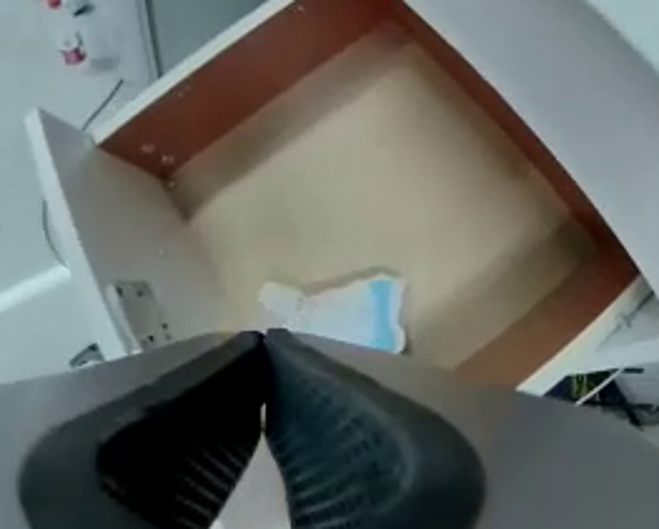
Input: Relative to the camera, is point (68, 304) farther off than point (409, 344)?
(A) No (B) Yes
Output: (B) Yes
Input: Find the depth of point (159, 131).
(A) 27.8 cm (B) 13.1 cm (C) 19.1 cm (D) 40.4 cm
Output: (A) 27.8 cm
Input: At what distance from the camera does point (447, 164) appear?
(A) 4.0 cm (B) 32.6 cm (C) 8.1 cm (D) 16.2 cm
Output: (B) 32.6 cm
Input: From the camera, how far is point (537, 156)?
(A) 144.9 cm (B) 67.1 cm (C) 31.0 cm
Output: (C) 31.0 cm
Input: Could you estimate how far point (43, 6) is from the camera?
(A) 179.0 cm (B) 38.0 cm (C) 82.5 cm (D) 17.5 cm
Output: (C) 82.5 cm
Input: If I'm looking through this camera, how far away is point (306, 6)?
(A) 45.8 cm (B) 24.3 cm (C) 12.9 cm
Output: (B) 24.3 cm
